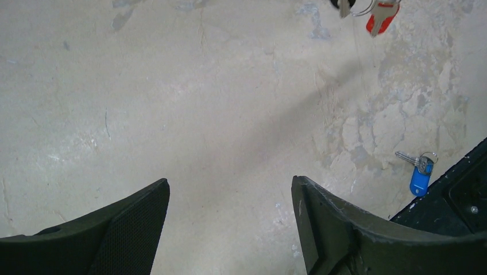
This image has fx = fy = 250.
The left/right displacement of the blue-tagged key relative to the tool tip is 23.7 cm to the right.
Counting only the direction the gripper points, the blue-tagged key is ahead of the jaw tips by 10.7 cm.
